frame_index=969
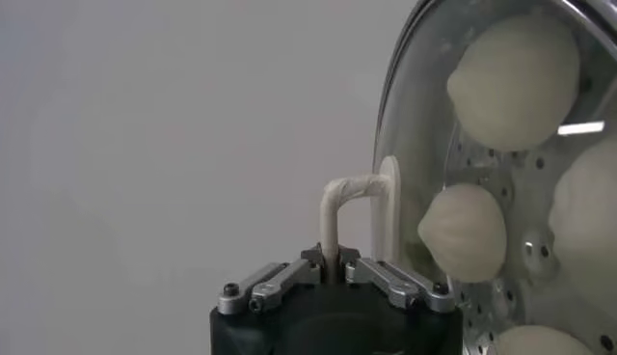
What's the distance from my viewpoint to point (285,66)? 56 centimetres.
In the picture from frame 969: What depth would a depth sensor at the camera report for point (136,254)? 53 centimetres.
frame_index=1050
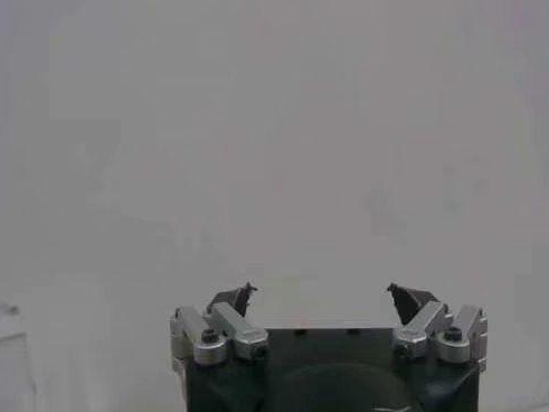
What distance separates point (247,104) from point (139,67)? 18 centimetres.
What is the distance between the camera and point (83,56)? 58 centimetres.
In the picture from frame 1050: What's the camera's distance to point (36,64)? 58 centimetres.
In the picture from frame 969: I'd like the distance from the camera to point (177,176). 55 centimetres.
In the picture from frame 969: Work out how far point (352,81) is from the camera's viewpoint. 57 centimetres.
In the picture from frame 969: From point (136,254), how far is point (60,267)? 13 centimetres.
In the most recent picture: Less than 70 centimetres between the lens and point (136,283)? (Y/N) Y.
